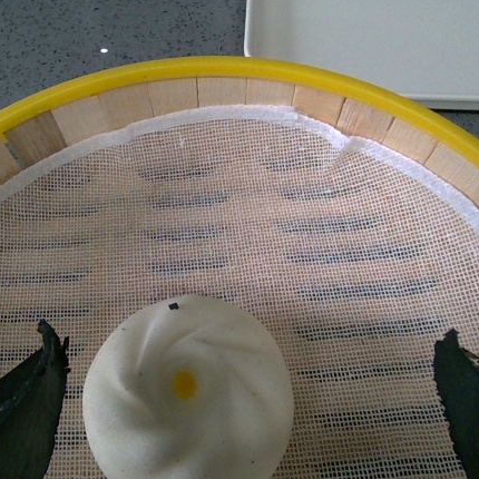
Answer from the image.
Distance of the bun at 247,338 from the gripper fingertips? Answer: 1.5 centimeters.
